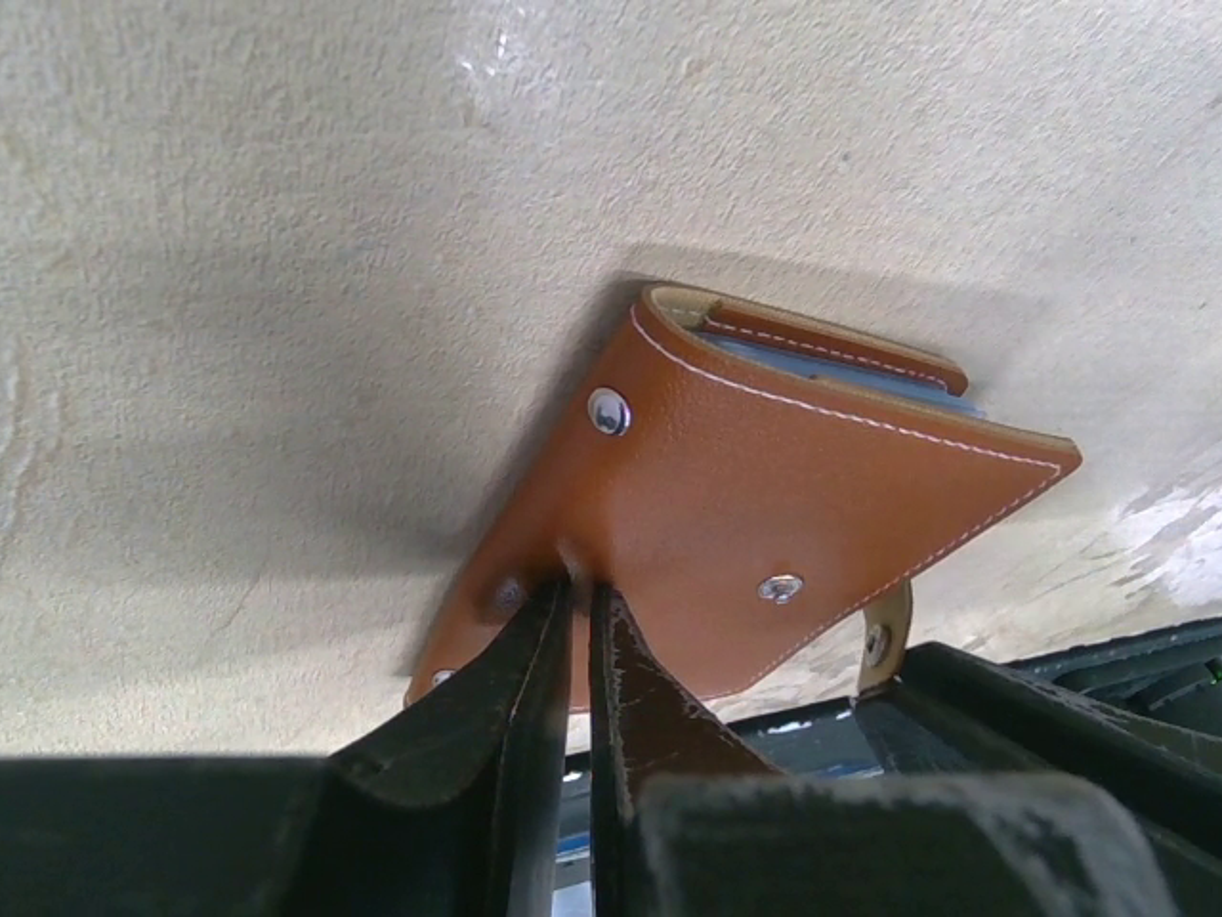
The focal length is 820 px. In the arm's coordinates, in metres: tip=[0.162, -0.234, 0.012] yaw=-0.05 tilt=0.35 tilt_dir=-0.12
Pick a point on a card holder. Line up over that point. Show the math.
Card holder: at (781, 488)
Going straight down, the gripper lands at: (565, 563)
Offset right in the image ≈ 0.030 m
Offset up in the image ≈ 0.032 m
Image right, in the arm's axes = (cos(yaw), sin(yaw)) = (cos(-0.05), sin(-0.05)) = (0.999, -0.050)
Image up, in the arm's axes = (-sin(yaw), cos(yaw)) = (0.050, 0.999)
Move = offset right × image right + offset up × image up = 0.030 × (0.999, -0.050) + 0.032 × (0.050, 0.999) = (0.032, 0.030) m
Goal = tip + move = (0.162, -0.234) + (0.032, 0.030) = (0.194, -0.204) m
Distance to move = √(0.032² + 0.030²) = 0.044 m
Lined up before the move (within 0.02 m)? 0.044 ≥ 0.02, so no
